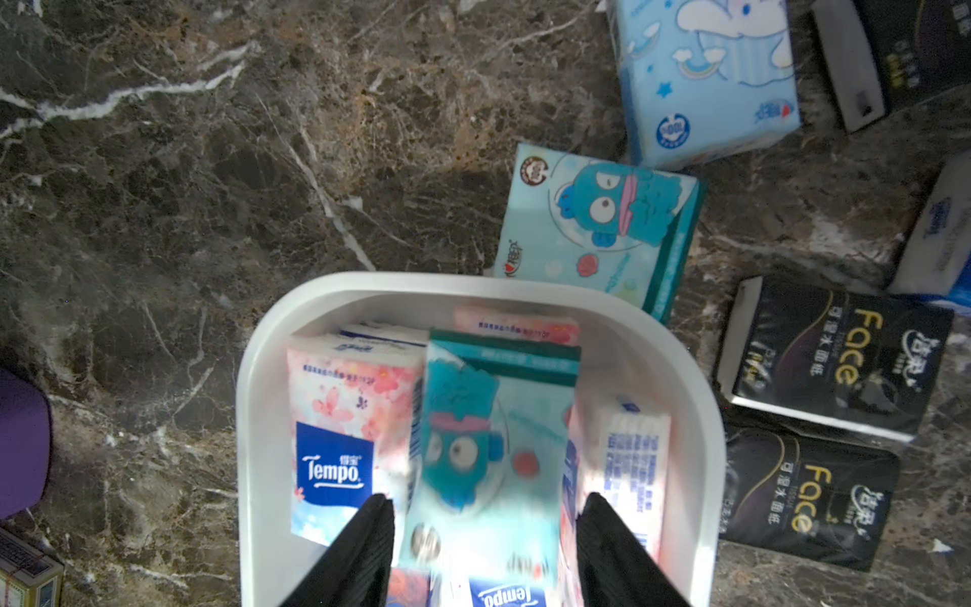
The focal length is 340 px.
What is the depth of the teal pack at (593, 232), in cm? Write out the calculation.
Actual size ≈ 7.0 cm
Edge pixels: (505, 215), (686, 251)
Size in the image = √((686 - 505)² + (251 - 215)²) = 185 px
Depth = focal length · actual size / size in the image = 340 · 7.0 / 185 = 12.9 cm
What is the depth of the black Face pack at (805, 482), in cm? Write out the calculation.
Actual size ≈ 4.7 cm
Edge pixels: (791, 554), (814, 438)
Size in the image = √((814 - 791)² + (554 - 438)²) = 118 px
Depth = focal length · actual size / size in the image = 340 · 4.7 / 118 = 13.5 cm
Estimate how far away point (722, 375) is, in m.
0.149
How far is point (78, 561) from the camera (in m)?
0.245
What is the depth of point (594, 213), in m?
0.131
